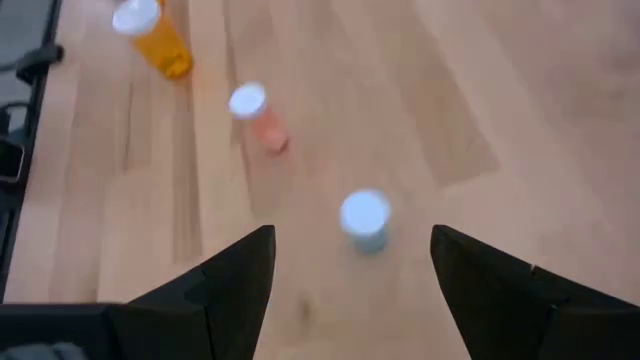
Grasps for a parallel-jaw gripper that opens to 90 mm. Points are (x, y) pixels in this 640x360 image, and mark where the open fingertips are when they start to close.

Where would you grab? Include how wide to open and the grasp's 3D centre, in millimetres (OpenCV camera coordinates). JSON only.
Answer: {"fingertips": [[332, 237], [405, 219]], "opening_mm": 47, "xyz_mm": [30, 30, 205]}

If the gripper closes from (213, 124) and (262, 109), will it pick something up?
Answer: No

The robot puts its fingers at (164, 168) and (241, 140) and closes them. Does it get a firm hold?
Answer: No

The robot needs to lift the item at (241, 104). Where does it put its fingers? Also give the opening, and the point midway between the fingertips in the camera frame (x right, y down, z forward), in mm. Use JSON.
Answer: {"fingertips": [[237, 140], [287, 107]], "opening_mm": 47, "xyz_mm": [-46, -45, 253]}

